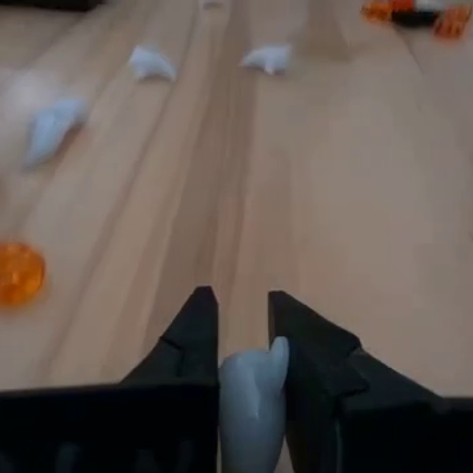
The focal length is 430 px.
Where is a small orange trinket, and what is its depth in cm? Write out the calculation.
Position in the image: (5, 277)
Edge pixels: (5, 242), (5, 305)
Apparent span = 305 - 242 = 63 px
Actual span ~ 2.2 cm
Distance from the camera = focal length * actual span / apparent span = 430 * 2.2 / 63 = 15.0 cm
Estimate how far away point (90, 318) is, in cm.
13.7
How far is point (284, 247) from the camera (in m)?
0.163
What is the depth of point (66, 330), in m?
0.133
